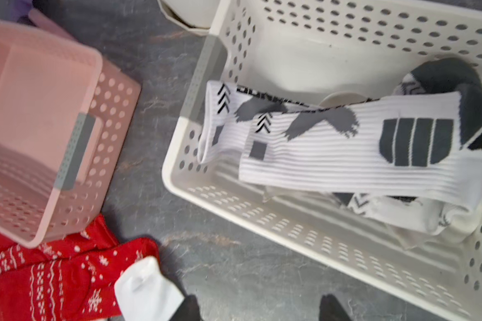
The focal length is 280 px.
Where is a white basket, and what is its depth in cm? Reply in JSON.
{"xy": [303, 40], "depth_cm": 32.3}
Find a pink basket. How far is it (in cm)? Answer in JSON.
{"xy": [19, 152], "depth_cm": 41.2}
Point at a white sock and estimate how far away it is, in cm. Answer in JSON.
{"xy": [148, 297], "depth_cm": 31.8}
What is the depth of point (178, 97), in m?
0.359
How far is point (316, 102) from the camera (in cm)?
31.0
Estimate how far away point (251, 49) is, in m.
0.327
